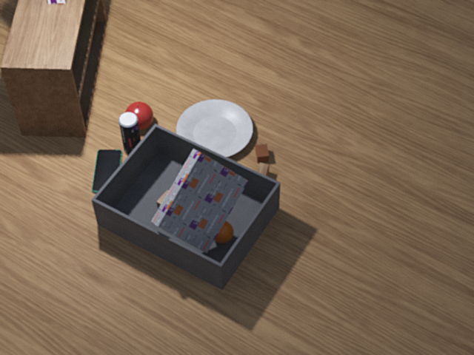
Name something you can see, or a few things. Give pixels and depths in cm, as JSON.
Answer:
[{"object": "box", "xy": [199, 201], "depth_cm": 235.1}, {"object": "block", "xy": [261, 153], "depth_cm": 260.8}]

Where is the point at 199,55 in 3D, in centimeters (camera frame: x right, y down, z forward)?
(-11.7, -38.1, 287.5)

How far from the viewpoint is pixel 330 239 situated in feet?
8.099

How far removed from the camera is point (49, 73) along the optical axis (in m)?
2.468

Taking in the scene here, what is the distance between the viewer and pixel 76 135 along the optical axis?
8.795 feet

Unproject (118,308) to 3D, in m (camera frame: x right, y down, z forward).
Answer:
(-0.305, 0.335, 2.353)

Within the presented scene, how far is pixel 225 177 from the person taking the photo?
2.365 meters

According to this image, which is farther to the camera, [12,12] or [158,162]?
[12,12]

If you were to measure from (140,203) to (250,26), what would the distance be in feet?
2.492

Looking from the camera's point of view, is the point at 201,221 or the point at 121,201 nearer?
the point at 201,221

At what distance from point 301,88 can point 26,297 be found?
103.0 cm

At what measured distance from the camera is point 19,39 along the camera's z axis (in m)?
2.519

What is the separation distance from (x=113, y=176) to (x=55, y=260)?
0.271 meters

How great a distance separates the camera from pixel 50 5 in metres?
2.597

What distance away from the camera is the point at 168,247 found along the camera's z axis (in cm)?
236.6

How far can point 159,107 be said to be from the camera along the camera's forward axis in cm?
275.1

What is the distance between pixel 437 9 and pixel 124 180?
1.203m

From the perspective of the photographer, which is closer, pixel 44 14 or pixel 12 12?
pixel 44 14
